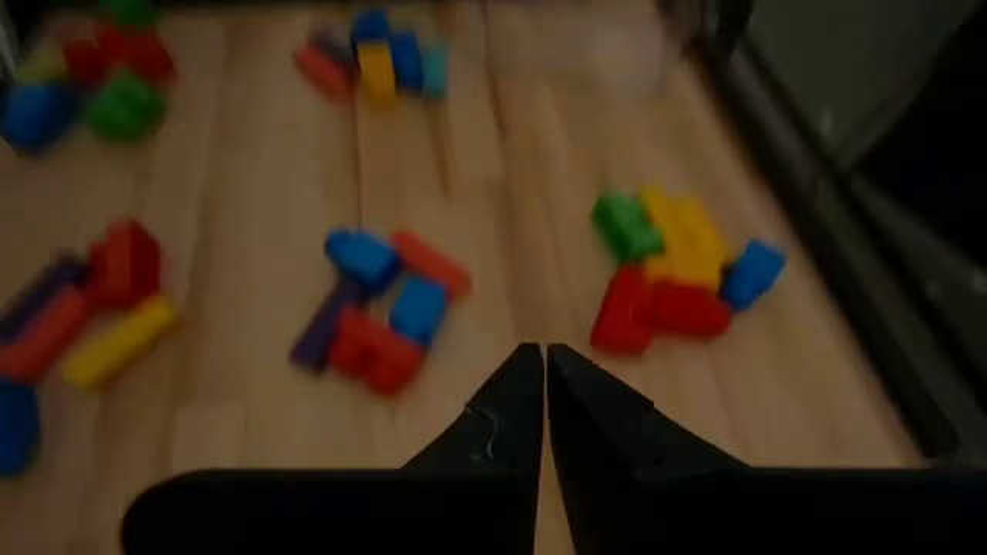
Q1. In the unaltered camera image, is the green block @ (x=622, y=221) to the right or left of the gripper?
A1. Right.

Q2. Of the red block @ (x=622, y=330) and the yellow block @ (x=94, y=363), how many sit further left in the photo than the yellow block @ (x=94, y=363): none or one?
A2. None.

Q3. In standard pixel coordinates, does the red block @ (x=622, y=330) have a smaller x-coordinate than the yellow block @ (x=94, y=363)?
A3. No.

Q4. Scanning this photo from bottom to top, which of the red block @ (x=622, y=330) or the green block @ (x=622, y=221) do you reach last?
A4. The green block.

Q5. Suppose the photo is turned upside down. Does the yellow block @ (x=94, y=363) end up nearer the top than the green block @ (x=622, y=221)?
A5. Yes.

